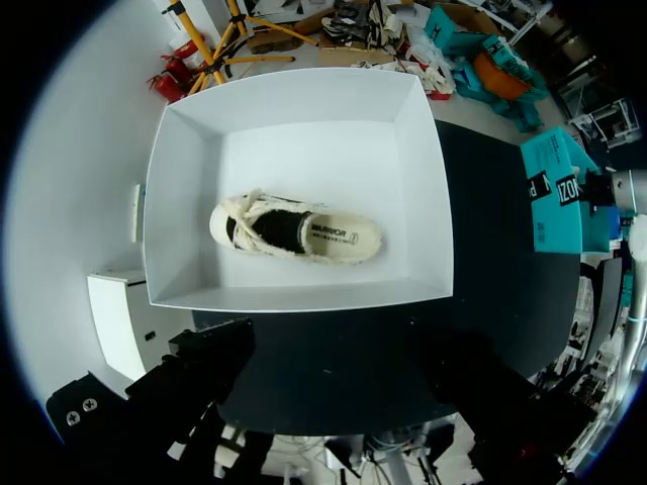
Q1. What's the z-distance of the white box located at (303, 112) from the camera?
A. 0.157 metres
B. 0.305 metres
A1. B

Q2. What's the range from the camera to the point at (425, 115)?
A. 0.495 metres
B. 0.213 metres
C. 0.140 metres
D. 0.325 metres
A2. B

Q3. Is it the case that the point at (465, 143) lies farther from the camera than the point at (244, 224)?
A. No
B. Yes
A3. B

Q4. which is deeper the point at (181, 172) or the point at (223, 303)
A. the point at (223, 303)
B. the point at (181, 172)
A4. B

Q5. what is distance of the point at (262, 137) to the camera
A. 0.188 metres
B. 0.105 metres
C. 0.337 metres
D. 0.602 metres
A5. C

Q6. Distance of the point at (340, 425) from the lens?
A. 0.498 metres
B. 0.347 metres
A6. B

